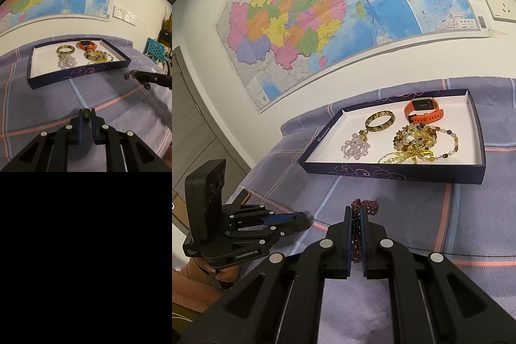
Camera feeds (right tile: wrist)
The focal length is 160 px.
nearer of the spot at x=408, y=202 and the spot at x=313, y=192 - the spot at x=408, y=202
viewer distance to the spot at x=389, y=100 - 12.1 inches
the spot at x=317, y=190 compared to the spot at x=454, y=176, nearer - the spot at x=454, y=176
range to the spot at x=367, y=269 - 2.6 inches
